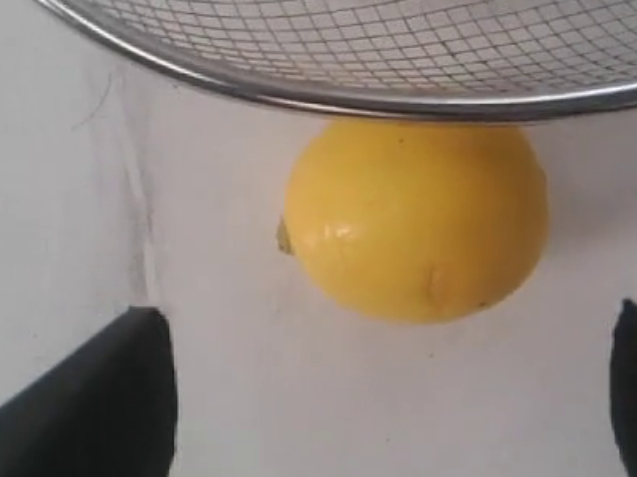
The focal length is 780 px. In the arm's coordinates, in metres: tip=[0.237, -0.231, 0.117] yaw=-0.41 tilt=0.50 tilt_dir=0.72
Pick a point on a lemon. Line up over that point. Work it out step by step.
Lemon: pixel (415, 224)
Going straight down, the gripper lands at: (306, 299)
Error right in the picture: about 0.016 m
Error up in the picture: about 0.021 m
Picture right, in the arm's axes = (cos(yaw), sin(yaw)) = (cos(-0.41), sin(-0.41)) = (0.917, -0.399)
Picture up, in the arm's axes = (-sin(yaw), cos(yaw)) = (0.399, 0.917)
Move = error right * picture right + error up * picture up = 0.016 * (0.917, -0.399) + 0.021 * (0.399, 0.917) = (0.023, 0.013) m
Goal = tip + move = (0.237, -0.231) + (0.023, 0.013) = (0.260, -0.218) m
Distance to move = sqrt(0.023^2 + 0.013^2) = 0.026 m
Lined up already (within 0.02 m)? 0.026 >= 0.02, so no
